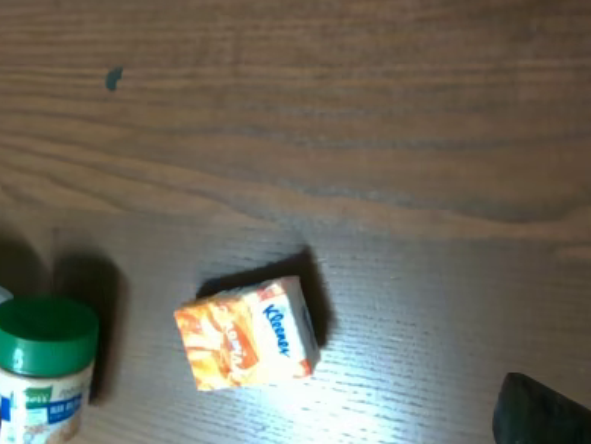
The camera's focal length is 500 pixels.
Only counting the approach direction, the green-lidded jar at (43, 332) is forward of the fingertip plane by 17.4 centimetres.
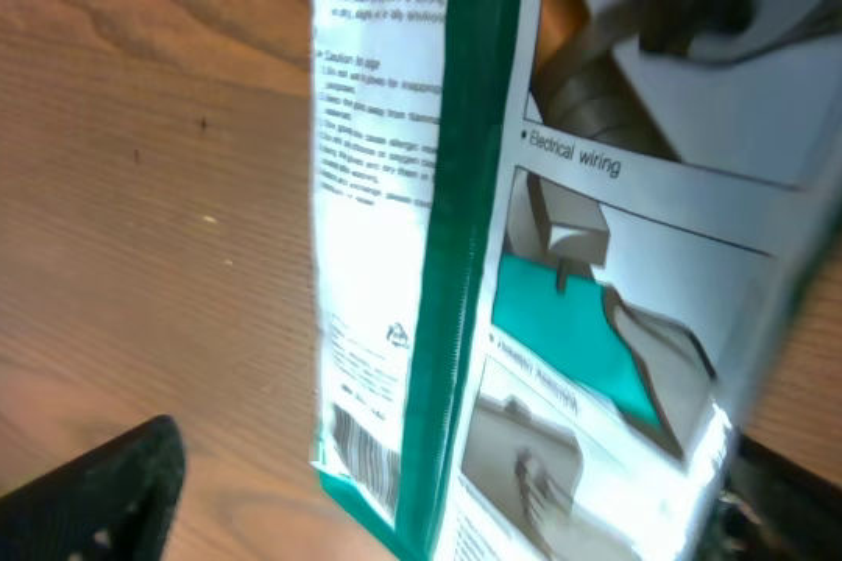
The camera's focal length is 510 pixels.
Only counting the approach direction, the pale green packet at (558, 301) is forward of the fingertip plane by 4.4 centimetres.
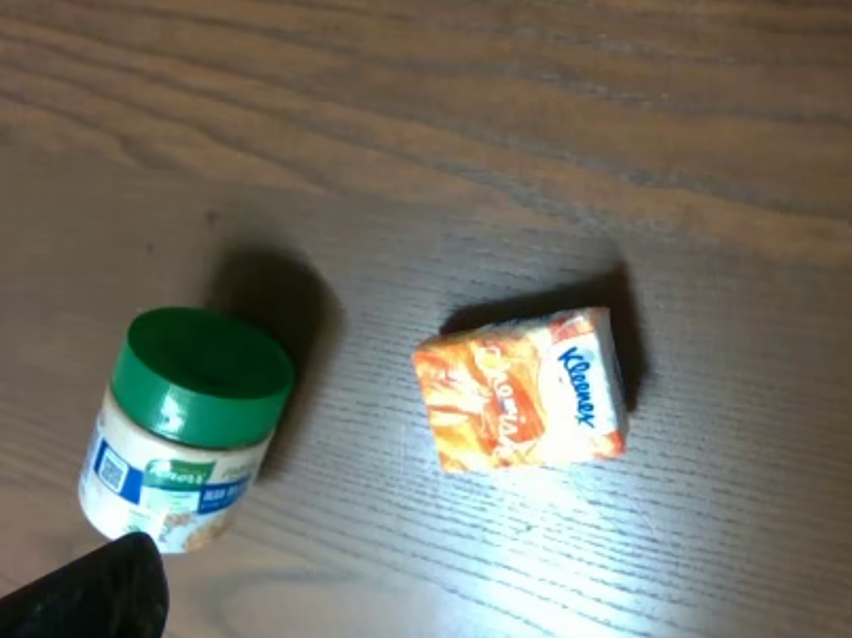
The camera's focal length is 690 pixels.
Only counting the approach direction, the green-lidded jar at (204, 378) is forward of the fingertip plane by 15.9 centimetres.
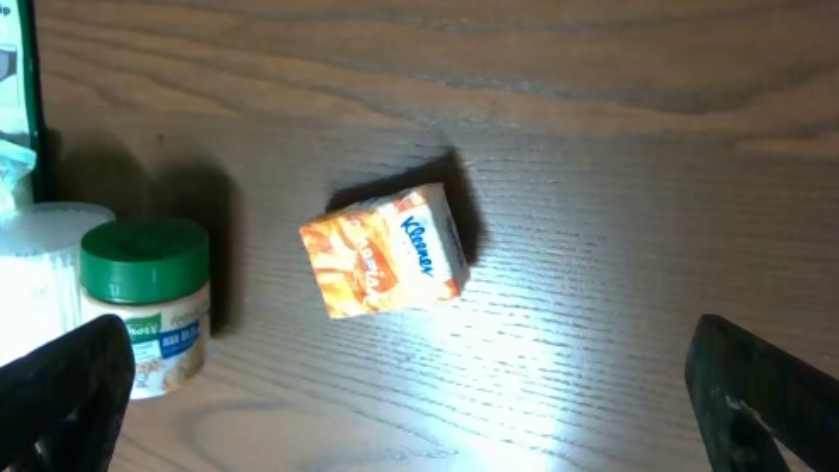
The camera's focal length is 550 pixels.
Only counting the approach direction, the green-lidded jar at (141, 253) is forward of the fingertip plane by 16.6 centimetres.
